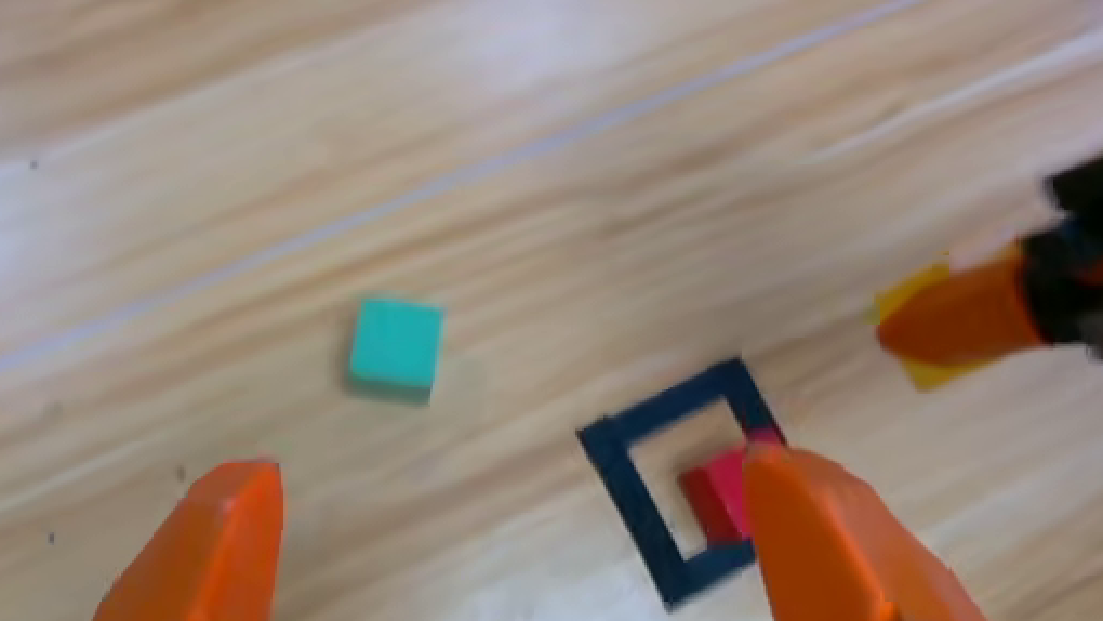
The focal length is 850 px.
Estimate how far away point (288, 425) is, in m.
0.430
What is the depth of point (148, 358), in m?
0.430
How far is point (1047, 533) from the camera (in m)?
0.457
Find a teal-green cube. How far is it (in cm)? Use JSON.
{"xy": [394, 351], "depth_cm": 40.2}
